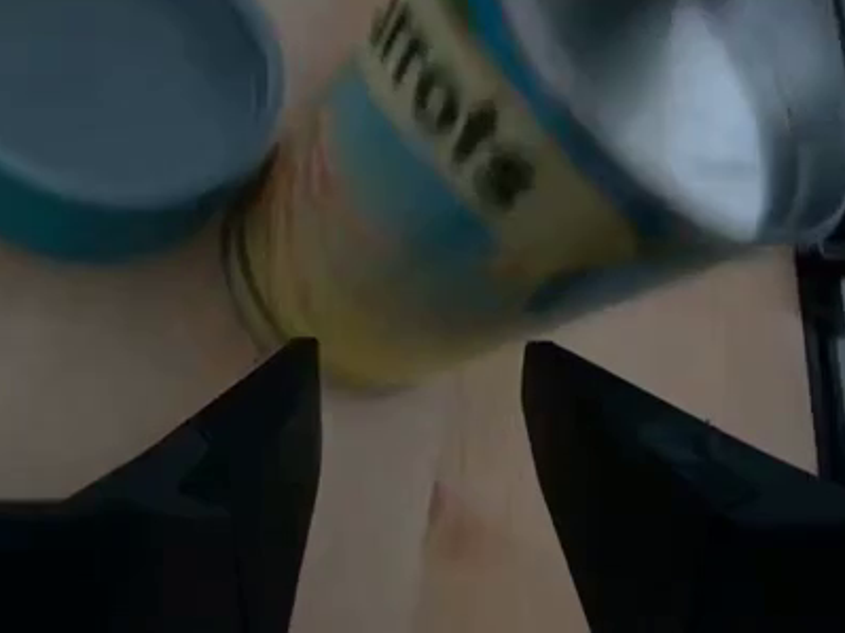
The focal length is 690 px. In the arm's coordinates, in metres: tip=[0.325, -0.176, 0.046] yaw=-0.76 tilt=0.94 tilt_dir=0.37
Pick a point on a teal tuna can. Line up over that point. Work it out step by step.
Teal tuna can: pixel (96, 53)
Where the gripper would land: (297, 439)
Error right in the image ≈ -0.058 m
Error up in the image ≈ 0.062 m
Image right, in the arm's axes = (cos(yaw), sin(yaw)) = (cos(-0.76), sin(-0.76)) = (0.725, -0.689)
Image up, in the arm's axes = (-sin(yaw), cos(yaw)) = (0.689, 0.725)
Move = error right × image right + error up × image up = -0.058 × (0.725, -0.689) + 0.062 × (0.689, 0.725) = (0.001, 0.085) m
Goal = tip + move = (0.325, -0.176) + (0.001, 0.085) = (0.326, -0.091) m
Length of the move = √(0.001² + 0.085²) = 0.085 m
Already lined up (within 0.02 m)? 0.085 ≥ 0.02, so no
